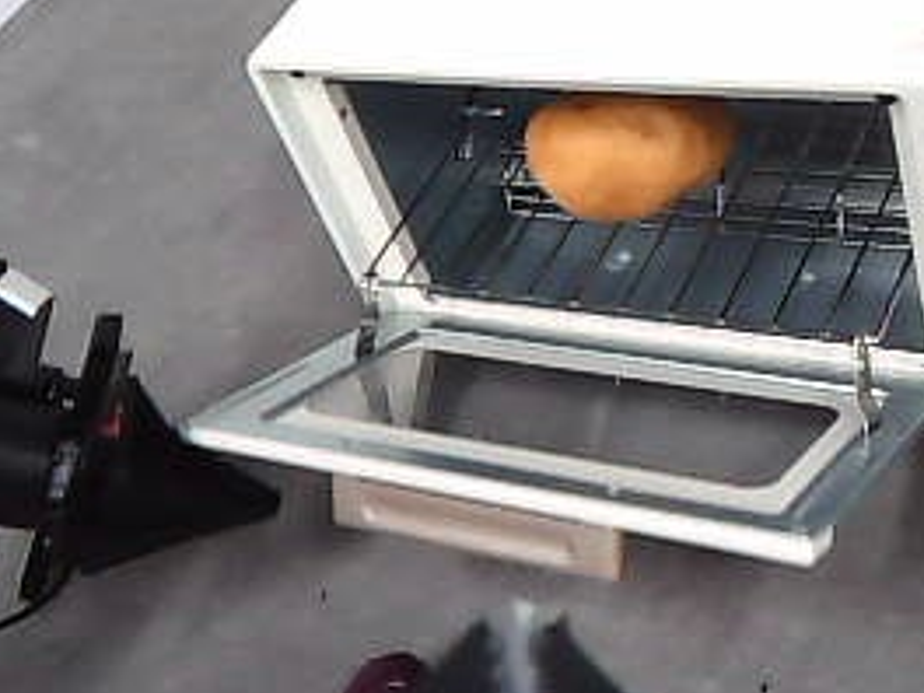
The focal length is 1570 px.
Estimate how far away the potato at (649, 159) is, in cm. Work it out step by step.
Actual span ≈ 8.6 cm
Edge pixels: (526, 159), (726, 159)
Span in the image = 726 - 526 = 200 px
Depth = focal length * actual span / span in the image = 1570 * 8.6 / 200 = 67.5 cm
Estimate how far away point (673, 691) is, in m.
0.641
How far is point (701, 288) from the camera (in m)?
0.742
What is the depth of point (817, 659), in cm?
63.4
